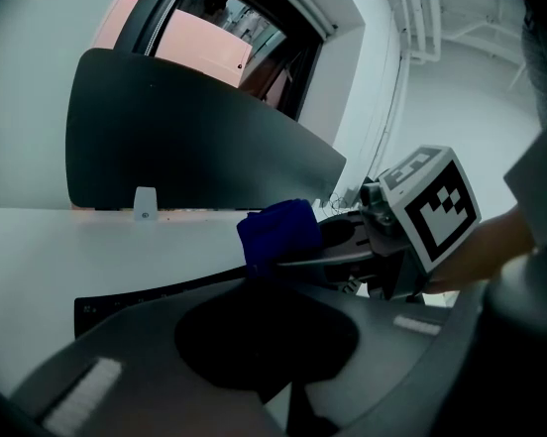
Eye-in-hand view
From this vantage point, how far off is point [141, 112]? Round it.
roughly 0.13 m

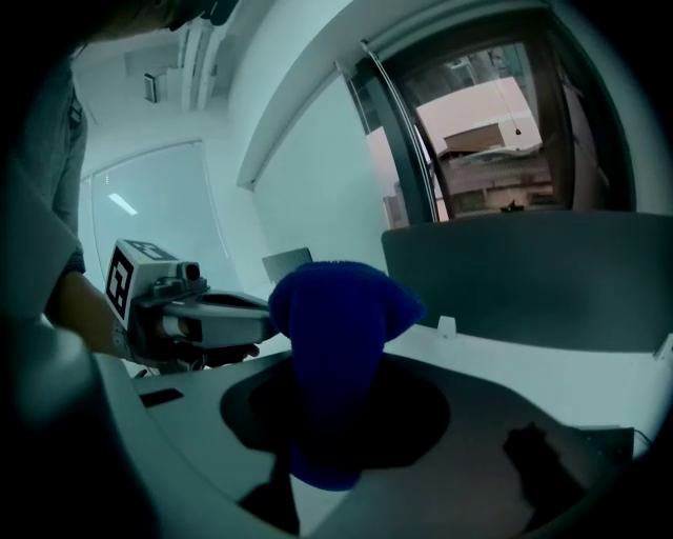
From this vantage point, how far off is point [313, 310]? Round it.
roughly 0.06 m

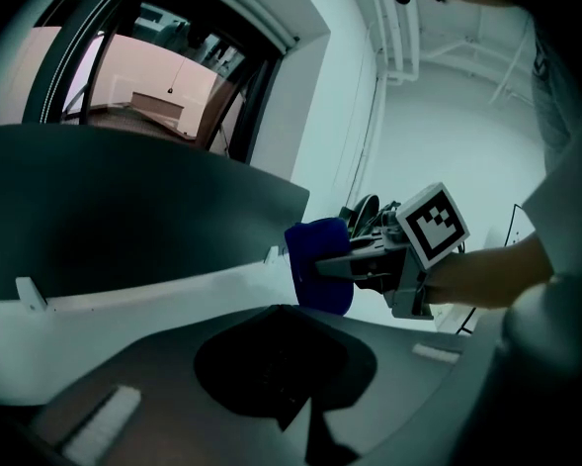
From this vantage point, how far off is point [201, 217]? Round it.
roughly 0.23 m

